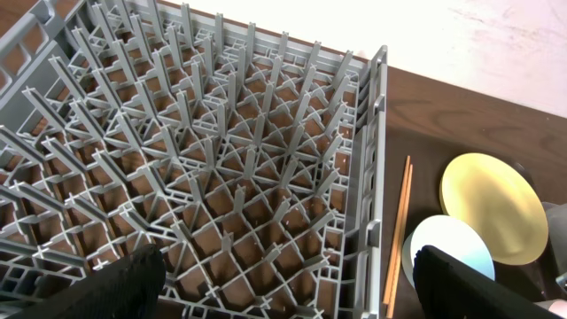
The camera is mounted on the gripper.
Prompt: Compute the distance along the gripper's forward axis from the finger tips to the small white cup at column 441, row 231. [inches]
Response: 9.7

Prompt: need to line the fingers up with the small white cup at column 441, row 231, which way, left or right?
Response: right

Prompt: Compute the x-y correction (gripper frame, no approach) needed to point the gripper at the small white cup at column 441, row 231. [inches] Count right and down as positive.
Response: [8.6, 7.7]

